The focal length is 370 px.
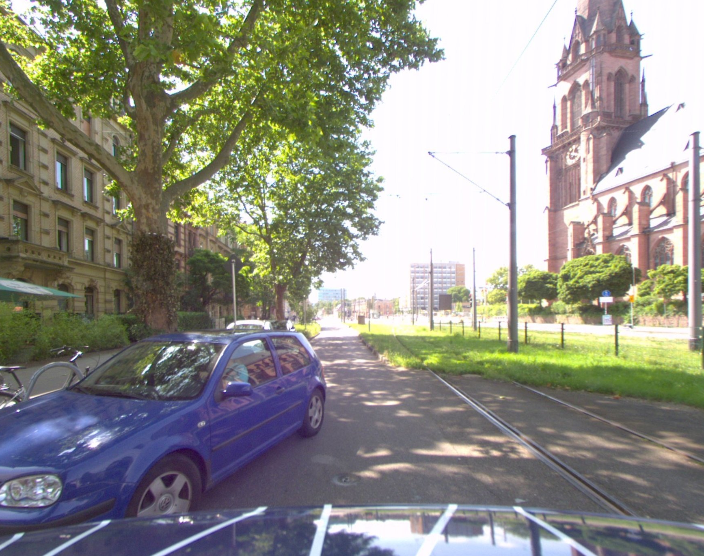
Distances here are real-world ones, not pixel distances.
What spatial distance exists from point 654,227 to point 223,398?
207 feet

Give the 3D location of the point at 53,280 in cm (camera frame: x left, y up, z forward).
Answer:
(1598, -16, 1876)

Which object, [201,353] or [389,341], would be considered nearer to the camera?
[201,353]

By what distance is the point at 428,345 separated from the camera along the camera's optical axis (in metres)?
18.0

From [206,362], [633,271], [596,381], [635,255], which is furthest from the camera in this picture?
[635,255]

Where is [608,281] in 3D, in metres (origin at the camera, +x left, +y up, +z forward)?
(-26.53, -0.71, 40.77)

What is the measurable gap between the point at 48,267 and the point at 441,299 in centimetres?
6475

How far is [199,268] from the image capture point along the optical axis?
29.9 metres

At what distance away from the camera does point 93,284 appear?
23.1 meters

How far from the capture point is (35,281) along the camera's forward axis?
18214 millimetres

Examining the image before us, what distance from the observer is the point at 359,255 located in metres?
26.4

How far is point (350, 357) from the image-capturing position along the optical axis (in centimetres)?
1457

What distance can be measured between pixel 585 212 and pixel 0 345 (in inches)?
2971

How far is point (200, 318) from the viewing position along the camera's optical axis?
25.2 meters

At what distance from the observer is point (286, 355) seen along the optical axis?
4.38 m

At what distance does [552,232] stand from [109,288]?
7309cm

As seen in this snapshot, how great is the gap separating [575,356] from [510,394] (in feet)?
22.0

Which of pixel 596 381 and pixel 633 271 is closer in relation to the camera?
pixel 596 381

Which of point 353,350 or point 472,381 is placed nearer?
point 472,381

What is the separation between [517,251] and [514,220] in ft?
3.35

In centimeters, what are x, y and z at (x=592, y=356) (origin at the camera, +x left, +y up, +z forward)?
(-804, -271, 1280)

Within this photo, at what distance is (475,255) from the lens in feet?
109

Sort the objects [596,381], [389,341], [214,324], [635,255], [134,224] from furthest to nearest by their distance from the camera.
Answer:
[635,255] > [214,324] > [389,341] > [596,381] > [134,224]
